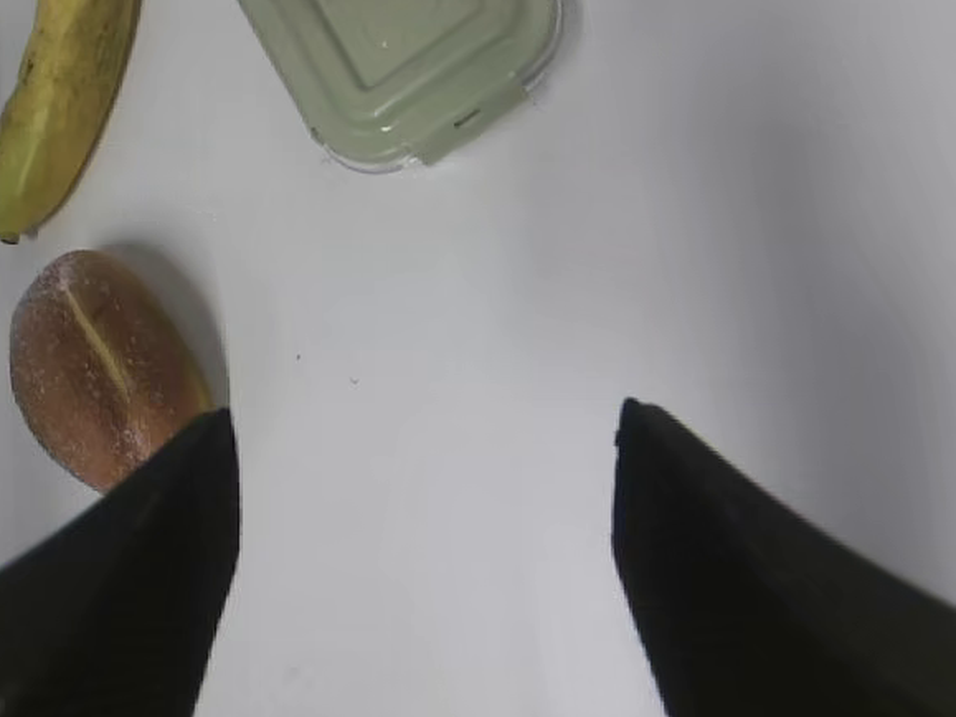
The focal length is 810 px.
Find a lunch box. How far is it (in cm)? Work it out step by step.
Pixel: (388, 33)
Edges: (265, 49), (555, 49)
Apparent size = 555 - 265 = 290 px
Physical size ≈ 11.2 cm
Depth = focal length * physical size / apparent size = 810 * 11.2 / 290 = 31.3 cm
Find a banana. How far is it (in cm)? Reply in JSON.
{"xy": [61, 76], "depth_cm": 37.1}
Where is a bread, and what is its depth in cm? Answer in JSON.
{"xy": [98, 365], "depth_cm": 32.9}
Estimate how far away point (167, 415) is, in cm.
33.5
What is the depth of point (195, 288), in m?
0.38
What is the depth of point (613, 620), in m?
0.31
